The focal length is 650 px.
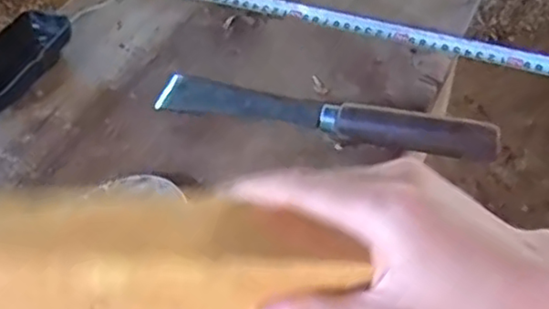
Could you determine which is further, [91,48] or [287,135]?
[91,48]

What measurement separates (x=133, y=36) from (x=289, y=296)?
36.1cm

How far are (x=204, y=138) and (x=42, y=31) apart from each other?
190mm

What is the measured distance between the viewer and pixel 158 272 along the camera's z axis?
273 mm

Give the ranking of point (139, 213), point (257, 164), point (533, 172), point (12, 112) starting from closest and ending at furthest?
1. point (139, 213)
2. point (257, 164)
3. point (12, 112)
4. point (533, 172)

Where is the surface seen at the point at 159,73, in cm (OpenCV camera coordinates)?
(-9.8, -6.9, 55.6)

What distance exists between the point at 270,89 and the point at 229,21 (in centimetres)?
9.6

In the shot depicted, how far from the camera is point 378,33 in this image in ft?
1.89

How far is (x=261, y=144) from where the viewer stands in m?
0.49

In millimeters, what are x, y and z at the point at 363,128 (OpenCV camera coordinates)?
(66, -20, 482)

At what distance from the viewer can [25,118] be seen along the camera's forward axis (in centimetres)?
52.2

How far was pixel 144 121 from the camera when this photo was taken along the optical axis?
0.52 metres

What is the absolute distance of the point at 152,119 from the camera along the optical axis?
0.53 m

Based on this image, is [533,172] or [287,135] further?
[533,172]

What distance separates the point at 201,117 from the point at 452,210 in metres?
0.27

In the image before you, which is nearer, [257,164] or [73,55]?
[257,164]

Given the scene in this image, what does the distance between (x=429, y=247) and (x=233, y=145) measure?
23.7 centimetres

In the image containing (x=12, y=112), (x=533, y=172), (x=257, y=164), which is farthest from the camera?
(x=533, y=172)

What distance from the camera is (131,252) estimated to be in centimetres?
26.6

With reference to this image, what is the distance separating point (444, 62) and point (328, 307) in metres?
0.33

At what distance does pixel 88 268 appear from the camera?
0.26 meters

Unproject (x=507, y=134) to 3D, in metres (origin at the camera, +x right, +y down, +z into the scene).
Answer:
(0.563, -0.048, 1.563)

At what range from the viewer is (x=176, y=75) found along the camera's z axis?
0.55 metres
